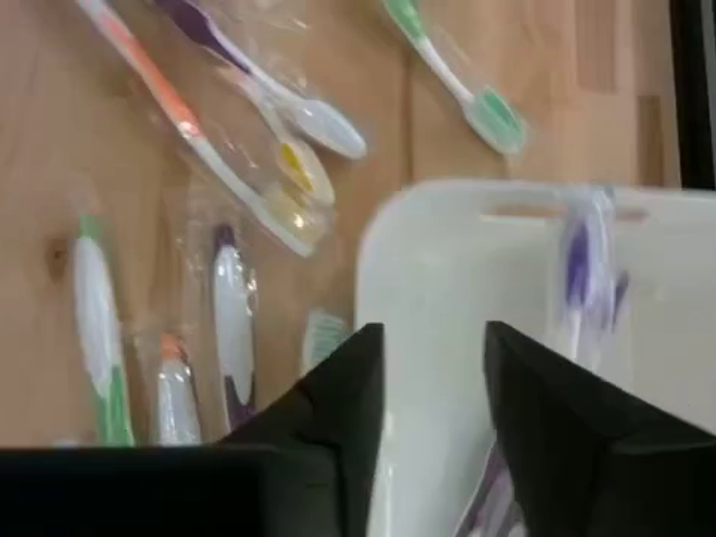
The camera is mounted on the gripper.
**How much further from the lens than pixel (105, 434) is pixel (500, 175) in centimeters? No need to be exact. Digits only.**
3

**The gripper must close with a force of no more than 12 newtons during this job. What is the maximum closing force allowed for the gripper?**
12 newtons

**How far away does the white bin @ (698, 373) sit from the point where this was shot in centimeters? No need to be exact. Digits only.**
17

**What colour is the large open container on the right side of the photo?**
The container is white.

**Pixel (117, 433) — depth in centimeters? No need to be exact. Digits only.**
18

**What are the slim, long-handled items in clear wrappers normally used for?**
Brushing teeth

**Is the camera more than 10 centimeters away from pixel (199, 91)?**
Yep

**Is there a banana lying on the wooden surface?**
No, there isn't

